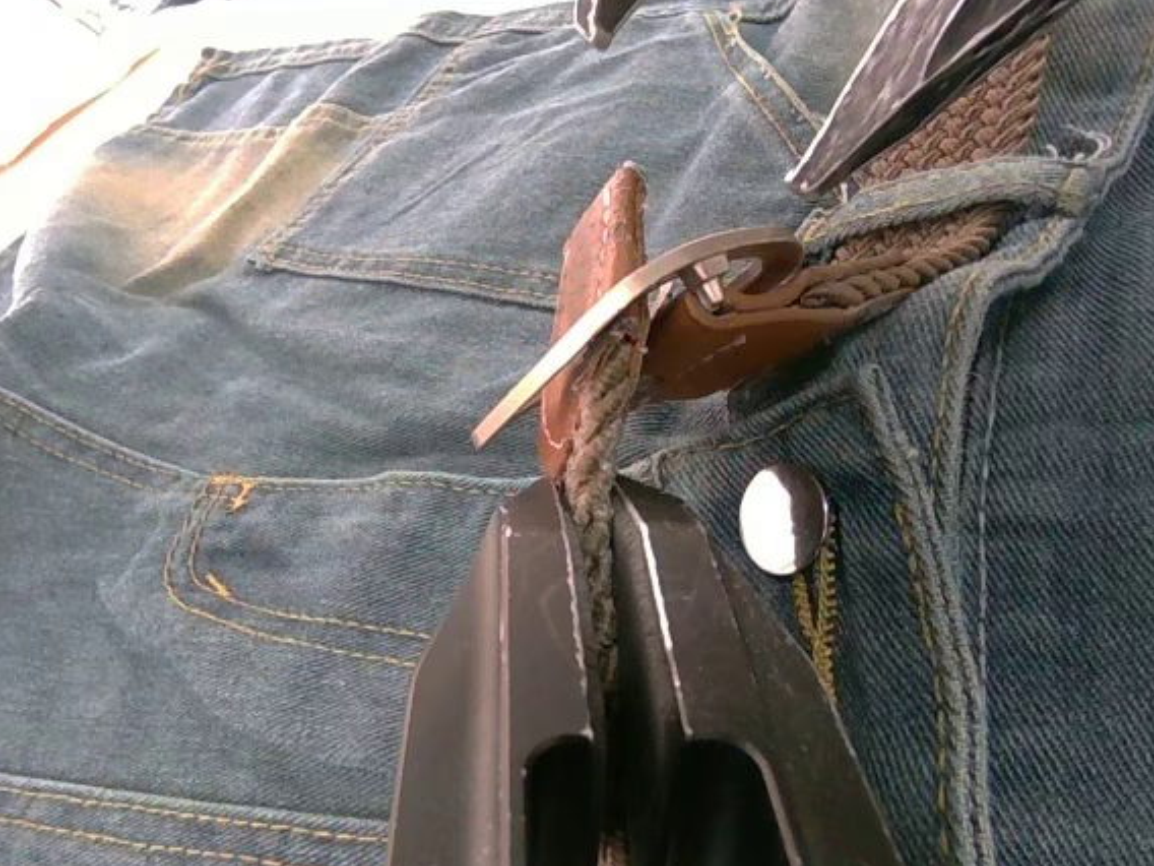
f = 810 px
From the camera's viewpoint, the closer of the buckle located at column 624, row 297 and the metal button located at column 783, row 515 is the buckle.
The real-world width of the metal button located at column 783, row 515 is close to 0.014m.
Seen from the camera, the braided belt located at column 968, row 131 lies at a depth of 0.150m.
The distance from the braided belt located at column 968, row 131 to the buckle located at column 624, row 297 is 0.105m.
